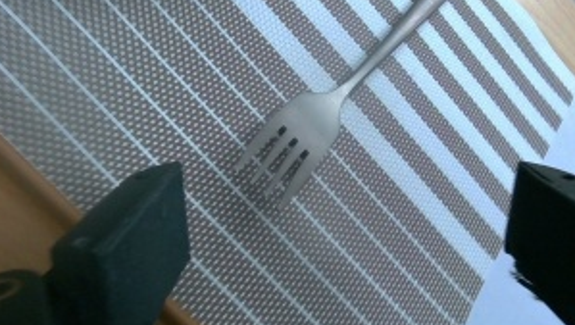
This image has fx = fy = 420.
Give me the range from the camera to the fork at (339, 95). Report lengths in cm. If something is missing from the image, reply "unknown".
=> approximately 16.1 centimeters
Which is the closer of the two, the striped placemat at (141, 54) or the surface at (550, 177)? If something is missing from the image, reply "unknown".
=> the surface at (550, 177)
